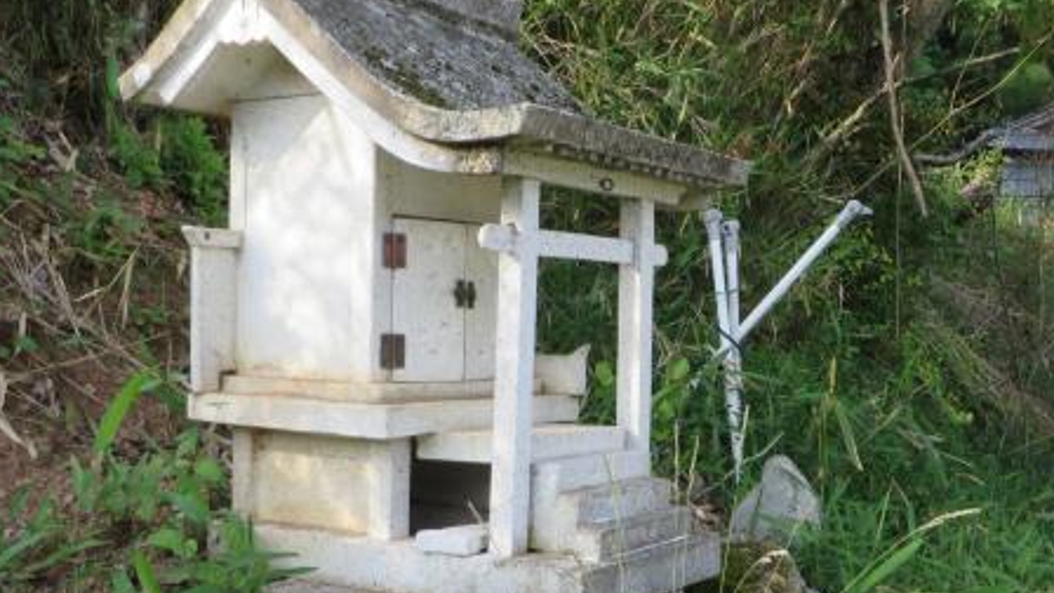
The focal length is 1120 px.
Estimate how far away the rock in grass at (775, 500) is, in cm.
357.4
